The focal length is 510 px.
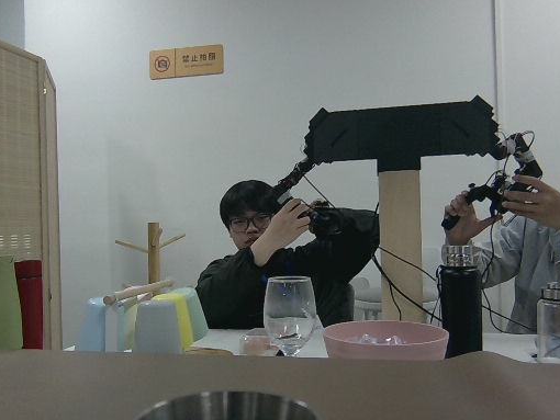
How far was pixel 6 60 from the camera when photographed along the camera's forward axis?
1.745 metres

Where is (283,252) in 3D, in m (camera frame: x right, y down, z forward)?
(0.012, 0.135, 1.604)

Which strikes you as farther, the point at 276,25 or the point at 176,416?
the point at 276,25

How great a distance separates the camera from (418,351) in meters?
0.736

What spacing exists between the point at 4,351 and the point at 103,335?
137 mm

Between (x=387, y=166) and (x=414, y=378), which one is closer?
(x=414, y=378)

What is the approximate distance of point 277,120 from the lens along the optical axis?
2.586 meters

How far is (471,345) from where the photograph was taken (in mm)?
929

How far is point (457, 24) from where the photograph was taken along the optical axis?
2475 mm

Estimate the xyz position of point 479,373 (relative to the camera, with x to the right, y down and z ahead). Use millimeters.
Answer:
(213, 175, 551)

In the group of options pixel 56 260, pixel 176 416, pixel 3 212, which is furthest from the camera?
pixel 56 260

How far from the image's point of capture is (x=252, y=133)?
2599mm

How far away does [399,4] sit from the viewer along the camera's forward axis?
2.521 m

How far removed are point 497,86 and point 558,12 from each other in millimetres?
411

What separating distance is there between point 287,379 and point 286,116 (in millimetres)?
2135

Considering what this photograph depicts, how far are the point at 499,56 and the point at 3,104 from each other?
2108mm

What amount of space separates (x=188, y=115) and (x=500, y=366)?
7.527 feet

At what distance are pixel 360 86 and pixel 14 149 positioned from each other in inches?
62.31

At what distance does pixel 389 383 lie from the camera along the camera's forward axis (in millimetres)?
532

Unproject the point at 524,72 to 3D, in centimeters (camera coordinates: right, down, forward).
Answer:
(111.6, -62.7, 241.2)

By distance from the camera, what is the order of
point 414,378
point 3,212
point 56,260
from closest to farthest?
point 414,378 < point 3,212 < point 56,260

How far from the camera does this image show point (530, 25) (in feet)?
7.923

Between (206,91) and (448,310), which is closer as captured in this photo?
(448,310)
